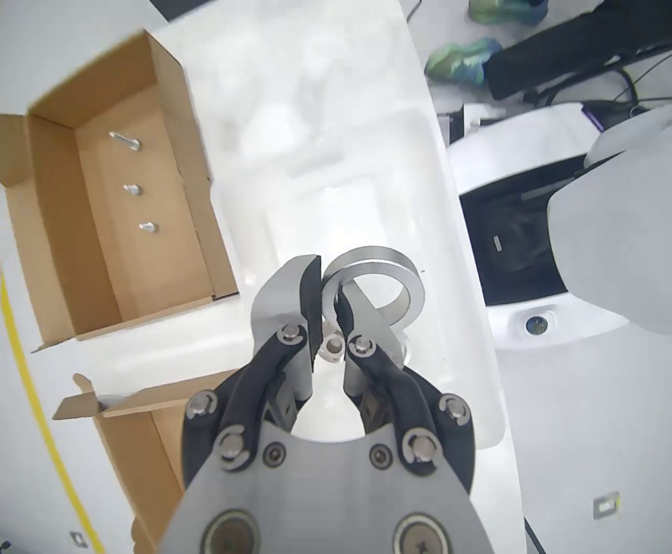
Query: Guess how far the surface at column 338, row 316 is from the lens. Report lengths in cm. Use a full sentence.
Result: The picture puts the surface at column 338, row 316 at a depth of 11.9 cm.
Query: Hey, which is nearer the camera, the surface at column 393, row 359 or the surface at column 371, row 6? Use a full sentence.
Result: Of the surface at column 393, row 359 and the surface at column 371, row 6, the shallower in depth is the surface at column 393, row 359.
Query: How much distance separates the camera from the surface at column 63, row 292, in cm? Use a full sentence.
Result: From the viewpoint of this photo, the surface at column 63, row 292 is 30.0 cm away.
